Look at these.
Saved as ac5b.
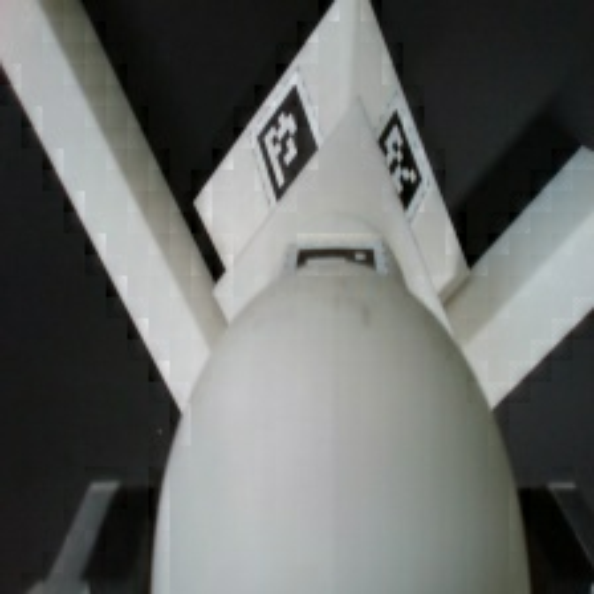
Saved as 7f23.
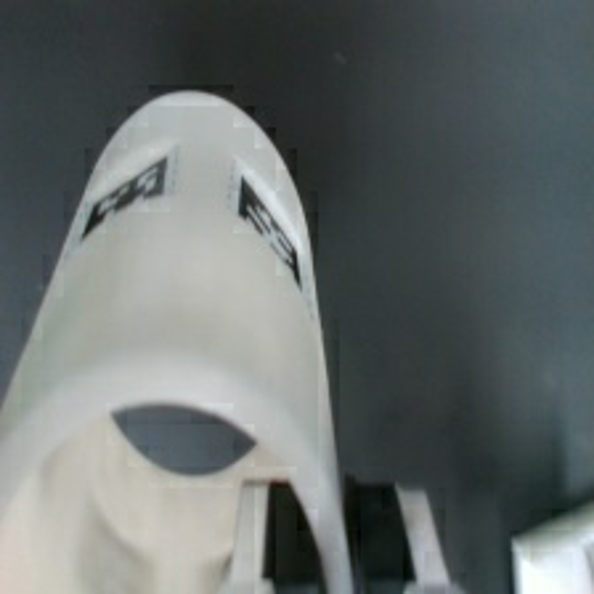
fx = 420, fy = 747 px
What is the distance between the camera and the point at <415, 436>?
225 mm.
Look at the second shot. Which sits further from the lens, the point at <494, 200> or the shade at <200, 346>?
The point at <494, 200>.
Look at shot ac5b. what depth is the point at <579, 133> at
179 mm.
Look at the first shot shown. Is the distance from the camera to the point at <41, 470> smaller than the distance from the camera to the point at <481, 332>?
No.
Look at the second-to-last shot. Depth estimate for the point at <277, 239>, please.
132 mm.
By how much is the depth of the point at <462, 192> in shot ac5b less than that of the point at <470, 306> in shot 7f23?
28 mm.
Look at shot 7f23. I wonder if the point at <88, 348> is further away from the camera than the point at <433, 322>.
No.
